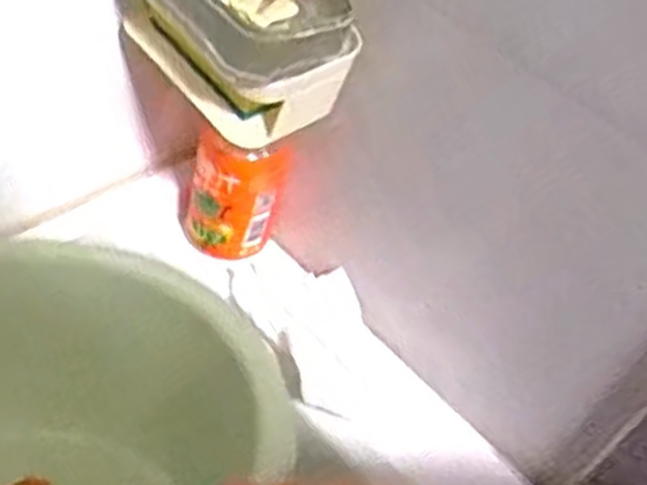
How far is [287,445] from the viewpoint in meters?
0.422

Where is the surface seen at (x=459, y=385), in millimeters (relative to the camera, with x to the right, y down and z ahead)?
(89, 100, 626)

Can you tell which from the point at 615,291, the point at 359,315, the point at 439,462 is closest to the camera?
the point at 615,291

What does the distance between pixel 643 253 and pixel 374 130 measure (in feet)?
0.579

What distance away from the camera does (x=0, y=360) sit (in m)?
0.571

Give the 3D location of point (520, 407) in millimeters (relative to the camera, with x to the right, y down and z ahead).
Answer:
(123, 109, 598)

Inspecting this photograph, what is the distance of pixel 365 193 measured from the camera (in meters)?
0.612

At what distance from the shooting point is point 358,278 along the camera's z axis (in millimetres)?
648

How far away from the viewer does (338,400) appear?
0.609 m

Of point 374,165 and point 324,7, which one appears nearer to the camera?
point 324,7

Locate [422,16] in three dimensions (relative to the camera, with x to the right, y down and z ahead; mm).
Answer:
(50, -124, 530)

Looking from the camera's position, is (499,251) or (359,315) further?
(359,315)

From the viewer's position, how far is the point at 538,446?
59.9 centimetres

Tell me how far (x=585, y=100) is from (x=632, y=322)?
0.127 meters

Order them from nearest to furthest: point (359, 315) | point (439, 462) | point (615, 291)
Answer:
point (615, 291)
point (439, 462)
point (359, 315)

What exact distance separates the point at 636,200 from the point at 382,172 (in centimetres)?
16.6

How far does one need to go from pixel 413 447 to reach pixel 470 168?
0.602 ft

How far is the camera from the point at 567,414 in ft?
1.881

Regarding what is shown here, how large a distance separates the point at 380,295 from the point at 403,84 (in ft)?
0.511

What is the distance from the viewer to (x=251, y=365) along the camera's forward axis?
1.525 ft

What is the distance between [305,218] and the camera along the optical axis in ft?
2.139

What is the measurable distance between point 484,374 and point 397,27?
0.230m
